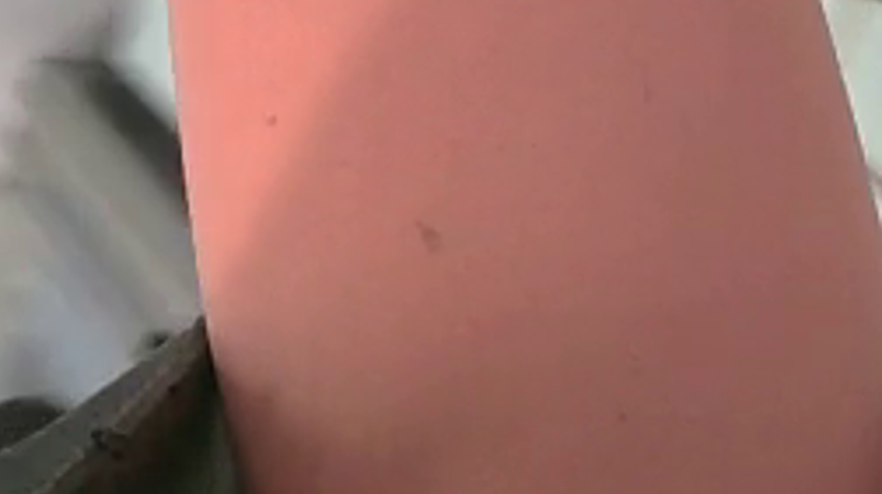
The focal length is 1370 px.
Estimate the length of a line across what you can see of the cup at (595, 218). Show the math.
Physical size ≈ 6.4 cm
Opposite edges: (206, 312), (863, 154)
Size in pixels = √((863 - 206)² + (312 - 154)²) = 676 px
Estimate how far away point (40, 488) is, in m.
0.10
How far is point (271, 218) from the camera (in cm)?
12.2
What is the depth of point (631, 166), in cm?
11.5
